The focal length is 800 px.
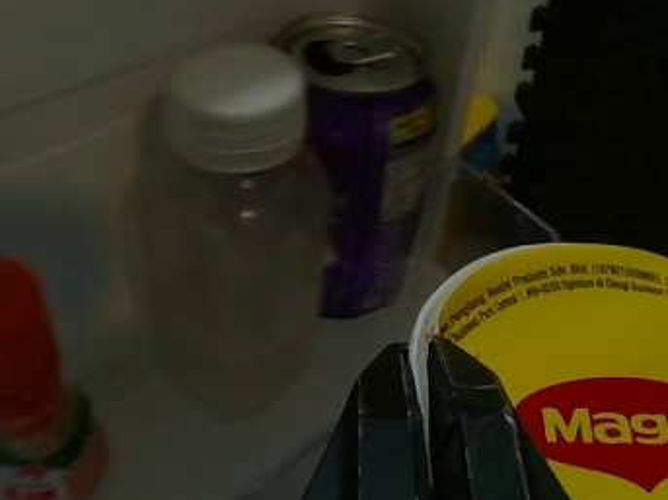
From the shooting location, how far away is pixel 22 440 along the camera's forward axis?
0.26 metres

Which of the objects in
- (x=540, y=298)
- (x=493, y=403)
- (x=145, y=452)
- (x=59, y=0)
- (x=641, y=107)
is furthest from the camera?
(x=641, y=107)

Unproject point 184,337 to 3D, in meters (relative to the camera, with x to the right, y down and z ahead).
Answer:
(-0.055, 0.032, 0.289)

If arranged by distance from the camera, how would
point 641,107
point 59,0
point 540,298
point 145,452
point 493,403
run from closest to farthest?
point 493,403, point 540,298, point 59,0, point 145,452, point 641,107

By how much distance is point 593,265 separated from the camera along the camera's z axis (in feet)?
0.48

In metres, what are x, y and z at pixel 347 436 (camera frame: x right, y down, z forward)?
(0.002, 0.021, 0.086)

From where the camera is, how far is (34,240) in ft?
0.86

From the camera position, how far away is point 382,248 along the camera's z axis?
0.996ft

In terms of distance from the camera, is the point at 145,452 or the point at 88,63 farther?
the point at 145,452

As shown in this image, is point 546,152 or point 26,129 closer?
point 26,129

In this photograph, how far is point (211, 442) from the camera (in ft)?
1.01

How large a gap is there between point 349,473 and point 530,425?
6.8 cm

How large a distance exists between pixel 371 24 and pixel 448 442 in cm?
22.2

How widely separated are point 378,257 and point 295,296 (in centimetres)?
4.3

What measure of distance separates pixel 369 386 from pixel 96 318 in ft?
0.75

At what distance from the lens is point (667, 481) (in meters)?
0.13

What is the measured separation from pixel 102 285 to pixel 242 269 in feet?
0.22

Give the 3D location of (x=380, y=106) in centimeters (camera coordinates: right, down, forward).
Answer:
(1.6, -4.8, 26.4)

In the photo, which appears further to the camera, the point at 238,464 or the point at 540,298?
the point at 238,464

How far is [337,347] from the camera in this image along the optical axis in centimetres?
33.5

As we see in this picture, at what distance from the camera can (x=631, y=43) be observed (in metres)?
0.63

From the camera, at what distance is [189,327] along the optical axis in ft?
0.93
